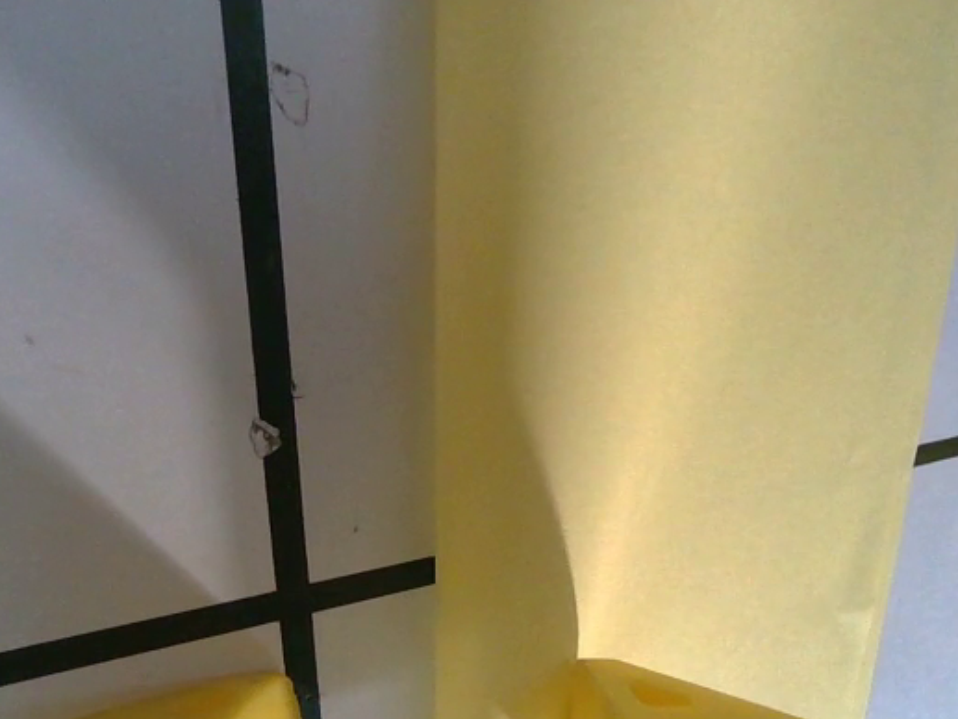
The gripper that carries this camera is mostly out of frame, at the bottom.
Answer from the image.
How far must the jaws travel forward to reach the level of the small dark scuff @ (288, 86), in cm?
1.1 centimeters
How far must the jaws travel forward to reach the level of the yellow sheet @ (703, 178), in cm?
2.5 centimeters
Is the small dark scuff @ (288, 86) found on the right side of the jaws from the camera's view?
no
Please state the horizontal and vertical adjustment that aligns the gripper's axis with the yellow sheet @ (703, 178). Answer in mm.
35 millimeters right, 60 millimeters up
